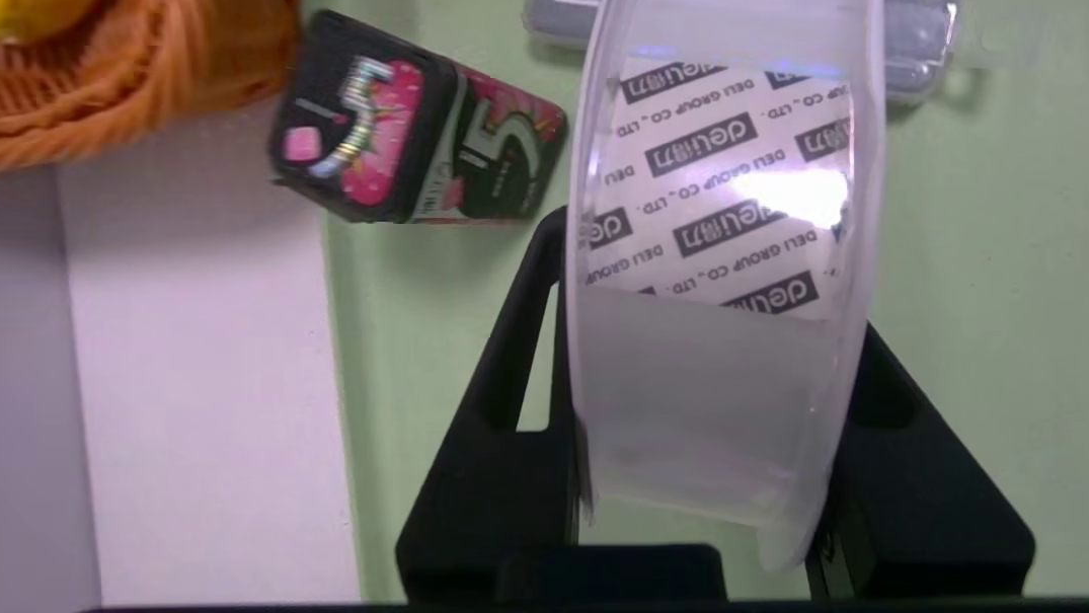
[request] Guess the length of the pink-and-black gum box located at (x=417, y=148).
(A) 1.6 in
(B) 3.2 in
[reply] (B) 3.2 in
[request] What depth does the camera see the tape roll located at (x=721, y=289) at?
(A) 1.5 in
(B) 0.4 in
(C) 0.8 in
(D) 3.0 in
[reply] (D) 3.0 in
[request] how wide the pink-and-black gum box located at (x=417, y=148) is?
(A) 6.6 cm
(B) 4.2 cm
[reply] (B) 4.2 cm
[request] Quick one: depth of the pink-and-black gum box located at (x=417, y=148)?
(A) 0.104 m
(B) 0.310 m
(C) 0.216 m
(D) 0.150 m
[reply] (D) 0.150 m
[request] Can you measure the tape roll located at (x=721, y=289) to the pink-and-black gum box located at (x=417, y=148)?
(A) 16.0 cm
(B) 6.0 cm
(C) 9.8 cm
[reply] (C) 9.8 cm
